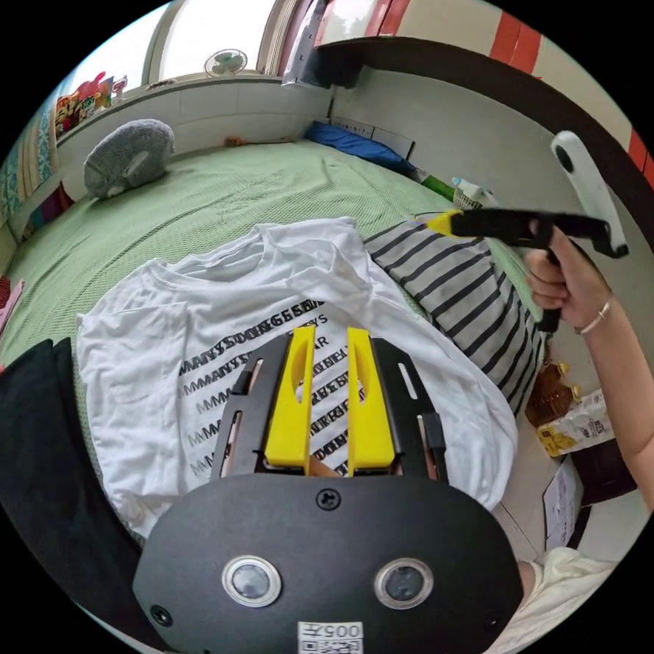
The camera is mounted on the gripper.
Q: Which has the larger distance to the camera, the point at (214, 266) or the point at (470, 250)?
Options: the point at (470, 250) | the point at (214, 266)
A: the point at (470, 250)
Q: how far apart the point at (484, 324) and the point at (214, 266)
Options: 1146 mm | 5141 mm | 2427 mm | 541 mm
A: 541 mm
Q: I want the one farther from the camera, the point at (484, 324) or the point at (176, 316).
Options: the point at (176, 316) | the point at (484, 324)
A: the point at (484, 324)
